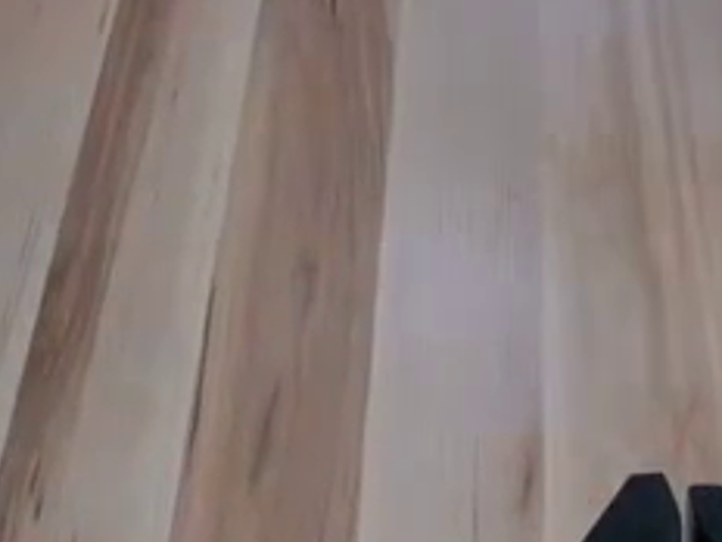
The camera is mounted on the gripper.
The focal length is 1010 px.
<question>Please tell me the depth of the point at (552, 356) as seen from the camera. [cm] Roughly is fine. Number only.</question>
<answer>26</answer>
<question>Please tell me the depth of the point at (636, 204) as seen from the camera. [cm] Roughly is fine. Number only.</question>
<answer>27</answer>
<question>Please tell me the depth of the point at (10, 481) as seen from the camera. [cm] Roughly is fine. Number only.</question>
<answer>27</answer>
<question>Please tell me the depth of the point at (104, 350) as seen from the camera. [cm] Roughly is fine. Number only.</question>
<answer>28</answer>
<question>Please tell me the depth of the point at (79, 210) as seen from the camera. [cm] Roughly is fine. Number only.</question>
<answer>31</answer>
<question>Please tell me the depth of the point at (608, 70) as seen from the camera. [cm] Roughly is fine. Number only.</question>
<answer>30</answer>
